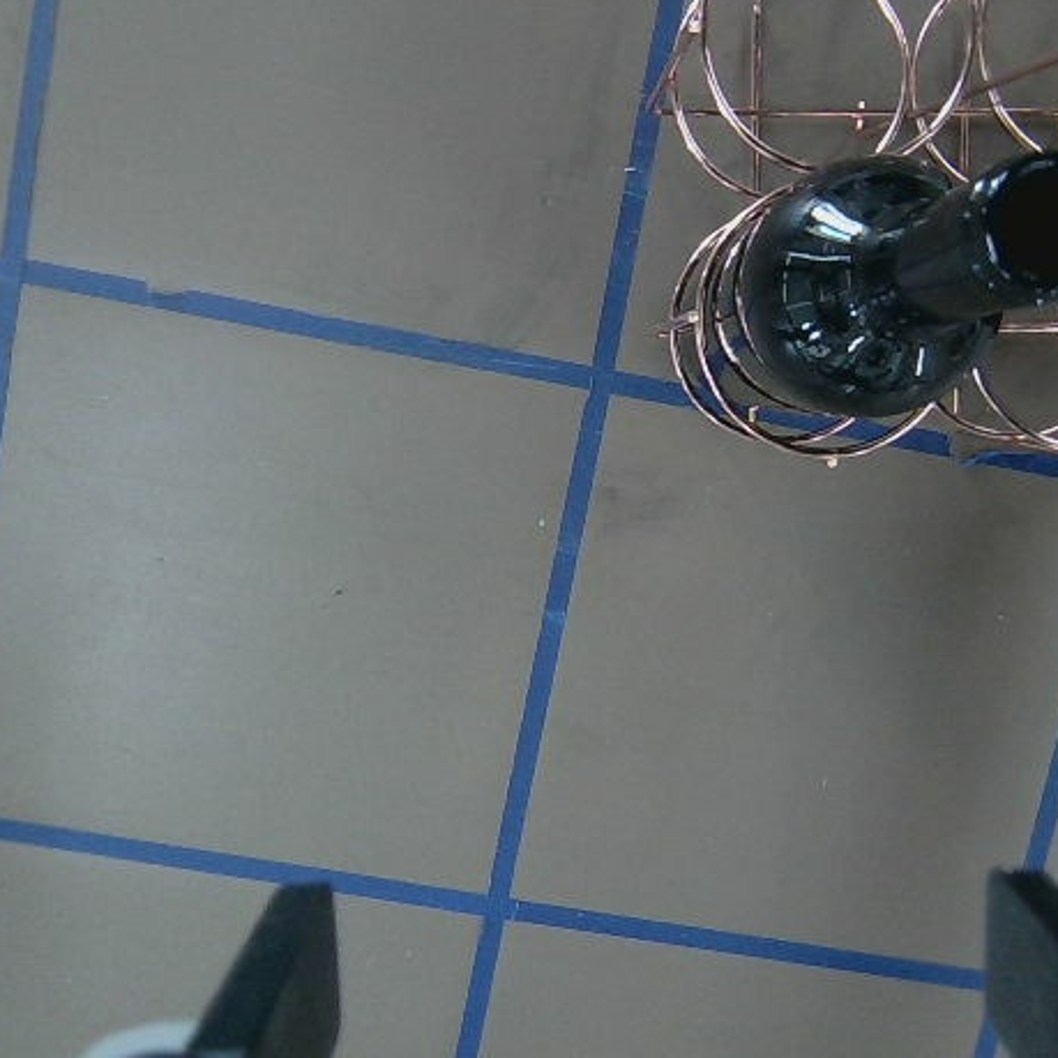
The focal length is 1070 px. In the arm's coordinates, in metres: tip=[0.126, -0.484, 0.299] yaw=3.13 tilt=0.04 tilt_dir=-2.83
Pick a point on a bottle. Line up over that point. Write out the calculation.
Bottle: at (883, 268)
Where the gripper would land: (578, 584)
Gap right in the image ~ 0.068 m
Gap up in the image ~ 0.106 m
Image right, in the arm's axes = (cos(yaw), sin(yaw)) = (cos(3.13), sin(3.13)) = (-1.000, 0.012)
Image up, in the arm's axes = (-sin(yaw), cos(yaw)) = (-0.012, -1.000)
Move = gap right * image right + gap up * image up = 0.068 * (-1.000, 0.012) + 0.106 * (-0.012, -1.000) = (-0.069, -0.105) m
Target = tip + move = (0.126, -0.484) + (-0.069, -0.105) = (0.057, -0.589) m
Length of the move = sqrt((-0.069)**2 + (-0.105)**2) = 0.126 m
Lined up already (within 0.02 m)? 0.126 >= 0.02, so no
